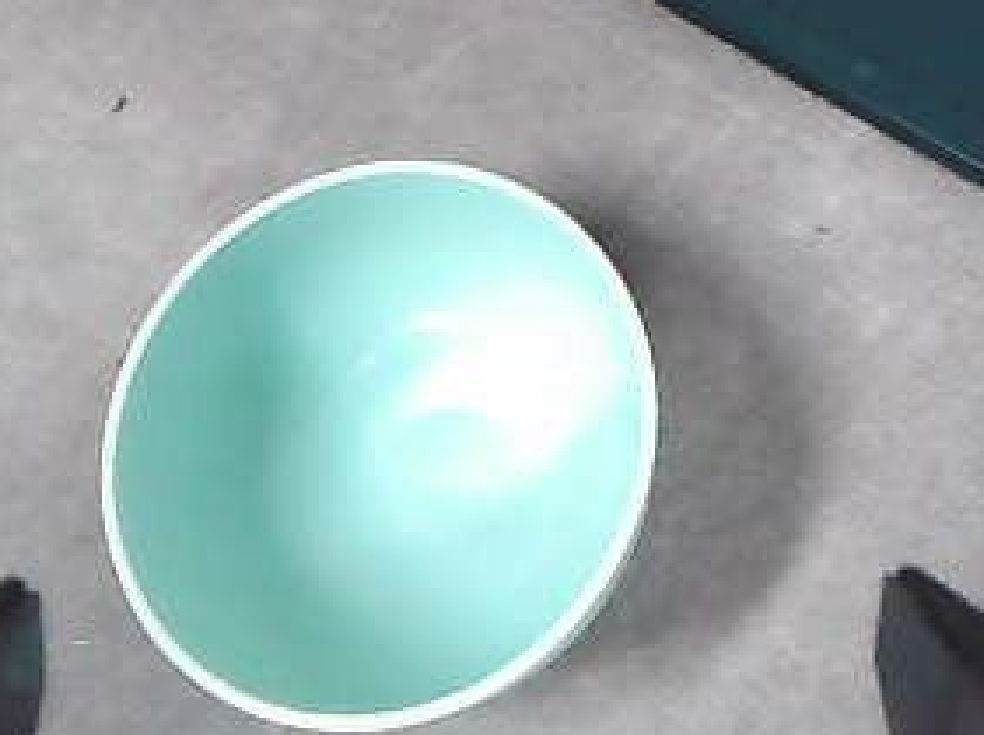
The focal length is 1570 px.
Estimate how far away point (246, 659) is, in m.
0.321
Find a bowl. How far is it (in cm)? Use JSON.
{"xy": [379, 435], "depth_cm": 37.7}
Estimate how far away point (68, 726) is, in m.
0.379
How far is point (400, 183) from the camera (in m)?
0.346
